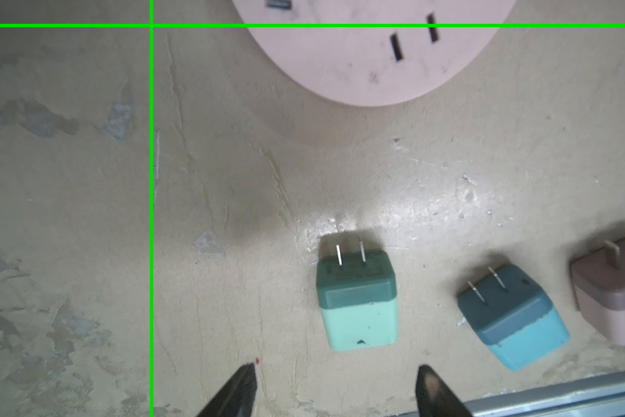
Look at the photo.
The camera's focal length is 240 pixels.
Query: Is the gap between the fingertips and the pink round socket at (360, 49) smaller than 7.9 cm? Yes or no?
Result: no
